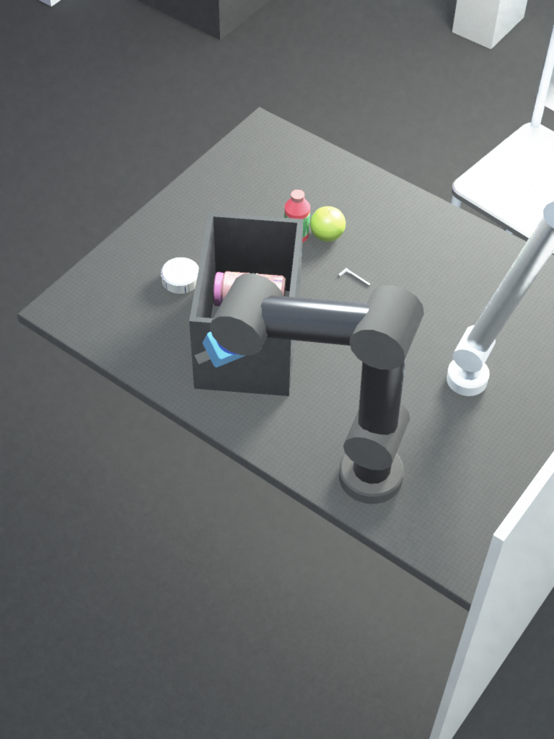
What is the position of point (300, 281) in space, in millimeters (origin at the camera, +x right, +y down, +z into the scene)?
(52, -195, 2618)

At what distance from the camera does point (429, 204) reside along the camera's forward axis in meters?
2.82

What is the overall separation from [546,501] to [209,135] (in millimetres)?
2480

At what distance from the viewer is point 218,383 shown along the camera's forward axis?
2.46m

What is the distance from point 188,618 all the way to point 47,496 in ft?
1.81

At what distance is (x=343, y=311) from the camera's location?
6.473 ft

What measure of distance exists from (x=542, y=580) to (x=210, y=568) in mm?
893

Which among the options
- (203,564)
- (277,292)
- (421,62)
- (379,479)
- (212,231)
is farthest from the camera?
(421,62)

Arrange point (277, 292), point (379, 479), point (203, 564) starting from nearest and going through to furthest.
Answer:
point (277, 292)
point (379, 479)
point (203, 564)

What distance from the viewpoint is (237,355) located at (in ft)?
7.09

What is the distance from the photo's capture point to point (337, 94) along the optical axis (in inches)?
173.71

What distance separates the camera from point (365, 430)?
2.17m

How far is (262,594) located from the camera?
3.15 metres

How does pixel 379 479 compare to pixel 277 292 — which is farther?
pixel 379 479

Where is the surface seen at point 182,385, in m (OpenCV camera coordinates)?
(-0.198, 0.034, 2.485)

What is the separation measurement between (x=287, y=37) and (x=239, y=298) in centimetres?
287.3

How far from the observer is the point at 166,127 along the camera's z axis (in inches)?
168.88

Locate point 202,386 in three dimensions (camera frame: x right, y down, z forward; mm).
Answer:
(-156, 35, 2472)

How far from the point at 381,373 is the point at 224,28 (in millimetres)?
2906

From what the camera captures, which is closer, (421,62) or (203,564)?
(203,564)

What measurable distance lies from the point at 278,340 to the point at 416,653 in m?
1.13

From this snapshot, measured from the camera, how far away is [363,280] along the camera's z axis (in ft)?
8.74

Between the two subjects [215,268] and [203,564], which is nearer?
[215,268]
